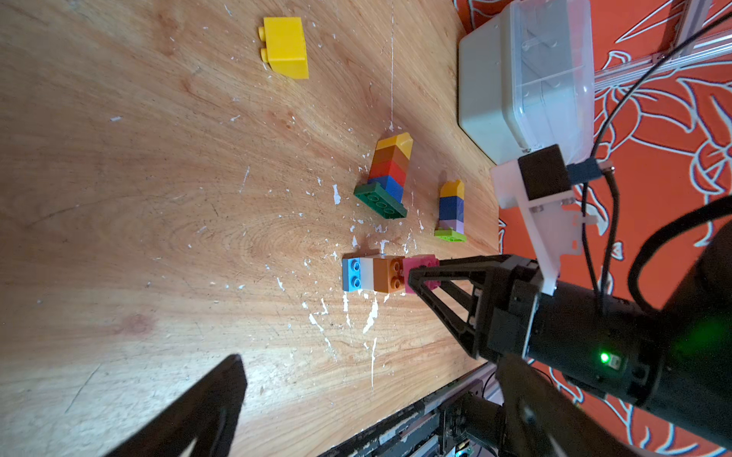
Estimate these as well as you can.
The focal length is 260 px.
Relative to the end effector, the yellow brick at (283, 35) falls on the left.
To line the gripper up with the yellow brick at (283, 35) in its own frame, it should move 0.07 m left and 0.12 m up.
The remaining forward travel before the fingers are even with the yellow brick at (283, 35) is 0.18 m.
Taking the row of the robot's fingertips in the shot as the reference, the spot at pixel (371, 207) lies above it.
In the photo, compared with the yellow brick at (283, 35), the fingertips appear lower.
